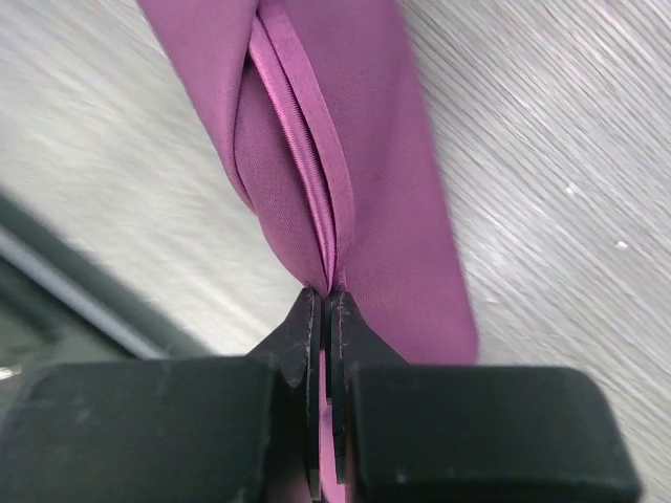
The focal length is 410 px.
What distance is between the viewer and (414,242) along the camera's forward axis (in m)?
0.174

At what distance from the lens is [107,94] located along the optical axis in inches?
7.10

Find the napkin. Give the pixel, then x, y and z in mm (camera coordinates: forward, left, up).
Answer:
(346, 136), at (140, -3, 39)

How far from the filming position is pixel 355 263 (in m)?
0.168

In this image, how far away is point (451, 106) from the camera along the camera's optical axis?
16.6 centimetres

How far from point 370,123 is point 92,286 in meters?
0.170

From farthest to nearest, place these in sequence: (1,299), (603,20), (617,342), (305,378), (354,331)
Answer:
(1,299), (617,342), (603,20), (354,331), (305,378)

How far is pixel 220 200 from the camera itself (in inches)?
7.49

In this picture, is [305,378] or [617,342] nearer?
[305,378]

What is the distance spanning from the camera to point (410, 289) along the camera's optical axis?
0.180m

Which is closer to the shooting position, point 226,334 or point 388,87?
point 388,87

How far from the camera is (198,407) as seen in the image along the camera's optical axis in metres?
0.032

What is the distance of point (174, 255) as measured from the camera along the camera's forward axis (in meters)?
0.202

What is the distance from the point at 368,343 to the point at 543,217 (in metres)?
0.121

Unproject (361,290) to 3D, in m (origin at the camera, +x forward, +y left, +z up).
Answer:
(0.172, -0.010, -0.017)

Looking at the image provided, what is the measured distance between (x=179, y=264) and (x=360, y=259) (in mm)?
95

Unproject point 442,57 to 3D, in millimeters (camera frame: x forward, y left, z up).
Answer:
(160, -42, 76)

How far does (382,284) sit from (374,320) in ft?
0.055
